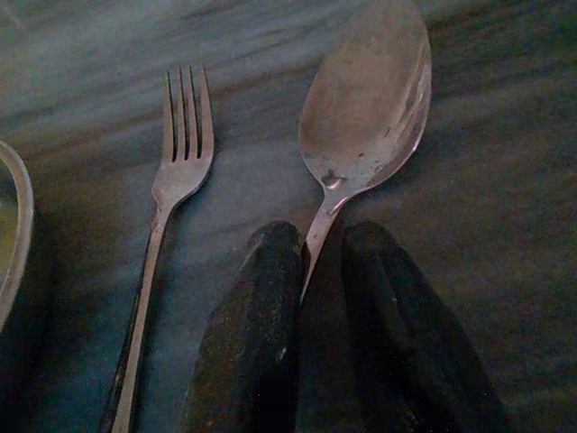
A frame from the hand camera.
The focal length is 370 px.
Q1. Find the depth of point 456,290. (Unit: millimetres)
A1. 91 mm.

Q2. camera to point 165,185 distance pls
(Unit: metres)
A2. 0.126 m.

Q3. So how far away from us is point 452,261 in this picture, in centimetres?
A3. 9.5 cm.

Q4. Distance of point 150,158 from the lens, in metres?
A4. 0.138 m.

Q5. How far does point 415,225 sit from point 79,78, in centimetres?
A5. 17.5 cm.

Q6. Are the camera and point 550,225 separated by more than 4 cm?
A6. Yes.

